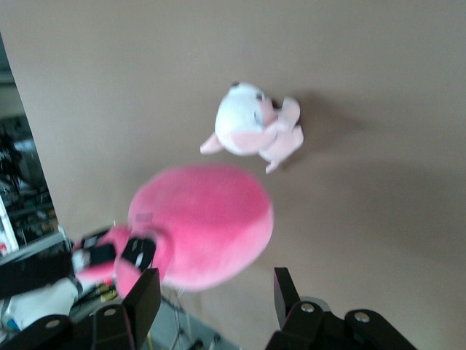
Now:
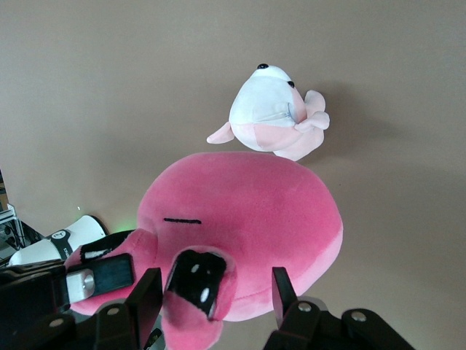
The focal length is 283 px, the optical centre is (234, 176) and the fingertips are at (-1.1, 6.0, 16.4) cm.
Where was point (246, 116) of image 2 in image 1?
[225, 127]
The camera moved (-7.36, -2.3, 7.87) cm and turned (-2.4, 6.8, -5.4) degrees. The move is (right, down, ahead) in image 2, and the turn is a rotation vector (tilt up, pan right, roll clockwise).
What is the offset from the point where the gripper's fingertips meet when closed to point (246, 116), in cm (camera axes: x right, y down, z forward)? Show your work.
Match in image 1: (225, 127)
Lens distortion: small
With the camera's turn undone = (225, 127) rotated by (2.4, -6.8, 5.4) degrees = (196, 112)
Disparity in x = 196 - 246 = -50 px
Pixels from centre = 196 - 234 = -38 px
Depth = (focal length * move right - pixels from centre * move ahead) / disparity = (283 * (-7.36) - (-38) * 7.87) / (-50) = (-2082.88 - (-299.06)) / (-50) = -1783.82 / (-50) = 35.7 cm
Right of the camera = (x - centre x) * depth / focal length = (246 - 234) * 35.7 / 283 = 1.5 cm
Down from the camera = (y - centre y) * depth / focal length = (116 - 176) * 35.7 / 283 = -7.6 cm
Offset = (right, down, depth) - fingertips = (1.5, -7.6, 35.7) - (-1.1, 6.0, 16.4) = (2.6, -13.6, 19.3) cm
Is that point where the fingertips would close? no
